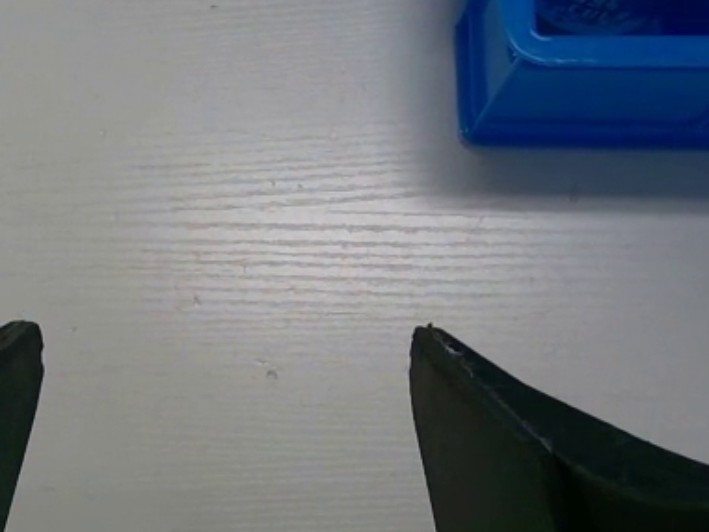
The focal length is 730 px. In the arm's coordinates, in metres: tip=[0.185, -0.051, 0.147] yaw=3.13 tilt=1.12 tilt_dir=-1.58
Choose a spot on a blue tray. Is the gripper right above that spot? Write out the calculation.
Blue tray: at (702, 82)
Where the gripper would land: (241, 385)
Error right in the picture ≈ 0.154 m
Error up in the picture ≈ 0.094 m
Picture right, in the arm's axes = (cos(yaw), sin(yaw)) = (cos(3.13), sin(3.13)) = (-1.000, 0.012)
Picture up, in the arm's axes = (-sin(yaw), cos(yaw)) = (-0.012, -1.000)
Move = error right × picture right + error up × picture up = 0.154 × (-1.000, 0.012) + 0.094 × (-0.012, -1.000) = (-0.155, -0.092) m
New position = tip + move = (0.185, -0.051) + (-0.155, -0.092) = (0.030, -0.143) m
Length of the move = √((-0.155)² + (-0.092)²) = 0.180 m
Lined up (within 0.02 m)? 0.180 ≥ 0.02, so no
